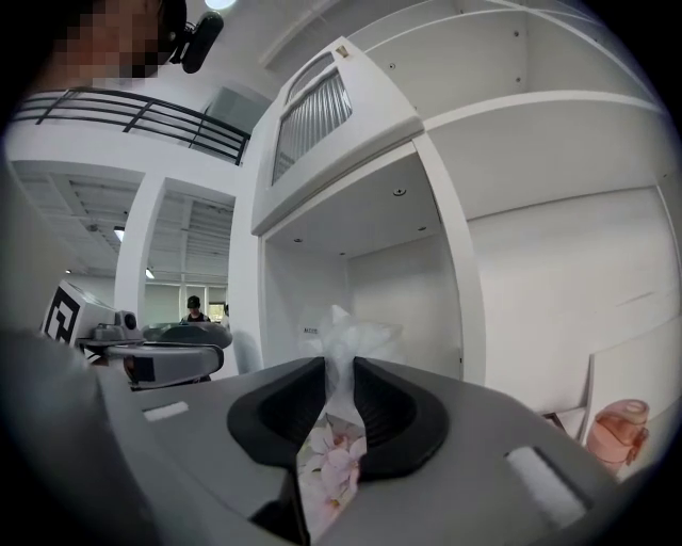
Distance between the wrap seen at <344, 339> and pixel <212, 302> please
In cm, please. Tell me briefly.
roughly 588.4 cm
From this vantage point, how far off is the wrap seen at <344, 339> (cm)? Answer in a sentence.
Its depth is about 10.7 cm.
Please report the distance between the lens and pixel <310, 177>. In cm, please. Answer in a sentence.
That's 16.9 cm.
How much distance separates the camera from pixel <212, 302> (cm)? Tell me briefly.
Depth: 426.0 cm.
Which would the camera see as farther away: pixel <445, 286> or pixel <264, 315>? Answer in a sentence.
That would be pixel <445, 286>.
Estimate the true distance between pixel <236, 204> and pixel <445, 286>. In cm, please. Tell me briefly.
Approximately 191.7 cm.
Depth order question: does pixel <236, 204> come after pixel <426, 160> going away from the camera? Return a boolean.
True
